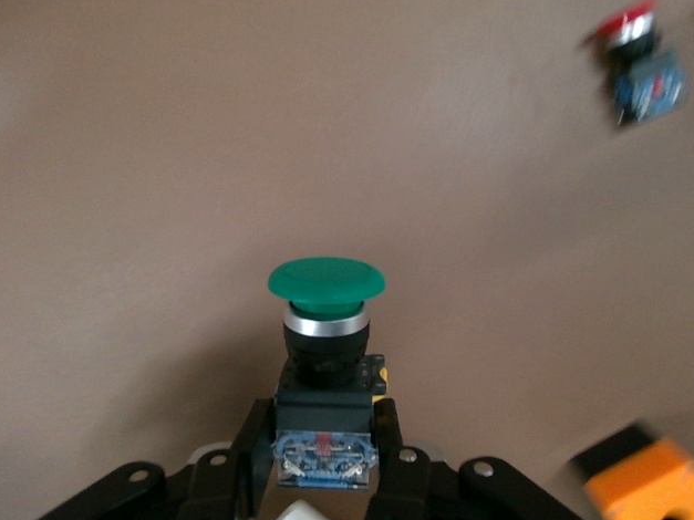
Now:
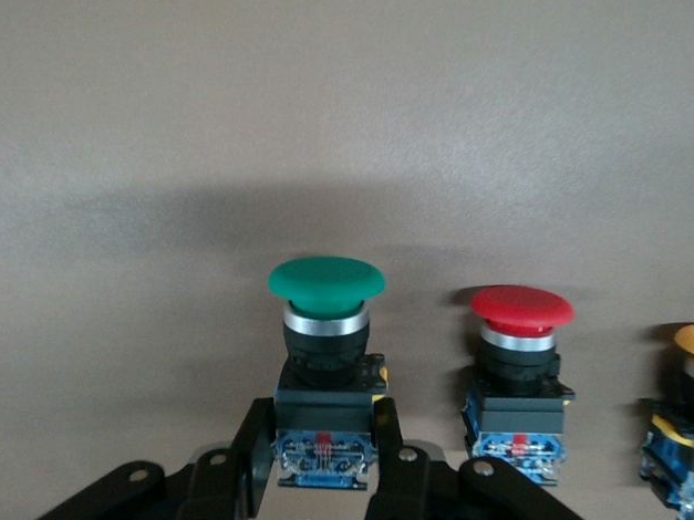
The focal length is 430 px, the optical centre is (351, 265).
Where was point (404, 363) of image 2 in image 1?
[571, 94]
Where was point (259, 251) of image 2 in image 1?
[470, 69]
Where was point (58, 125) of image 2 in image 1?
[342, 52]
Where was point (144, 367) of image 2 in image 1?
[430, 166]
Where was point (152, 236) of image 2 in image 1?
[410, 88]
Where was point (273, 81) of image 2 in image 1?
out of view
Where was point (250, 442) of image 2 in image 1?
on the gripper
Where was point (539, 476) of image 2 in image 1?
[676, 100]
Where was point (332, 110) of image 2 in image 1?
out of view
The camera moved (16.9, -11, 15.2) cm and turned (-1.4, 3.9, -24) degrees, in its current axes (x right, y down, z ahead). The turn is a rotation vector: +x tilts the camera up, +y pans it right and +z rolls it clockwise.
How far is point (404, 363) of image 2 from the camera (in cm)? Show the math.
Same point in image 1: (571, 94)
Lens distortion: small
Corrected for the turn = (571, 94) rotated by (1.4, -3.9, 24) degrees = (588, 184)
Shift in x = 588 - 404 = 184 px
Pixels from centre = 588 - 351 = 237 px
Depth = (focal length * move right - pixels from centre * move ahead) / shift = (430 * 16.9 - 237 * 15.2) / 184 = (7267 - 3602.4) / 184 = 3664.6 / 184 = 19.9 cm
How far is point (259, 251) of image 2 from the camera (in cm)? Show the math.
Same point in image 1: (470, 69)
Lens distortion: small
Corrected for the turn = (470, 69) rotated by (1.4, -3.9, 24) degrees = (511, 120)
Shift in x = 511 - 259 = 252 px
Pixels from centre = 511 - 351 = 160 px
Depth = (focal length * move right - pixels from centre * move ahead) / shift = (430 * 16.9 - 160 * 15.2) / 252 = (7267 - 2432) / 252 = 4835 / 252 = 19.2 cm
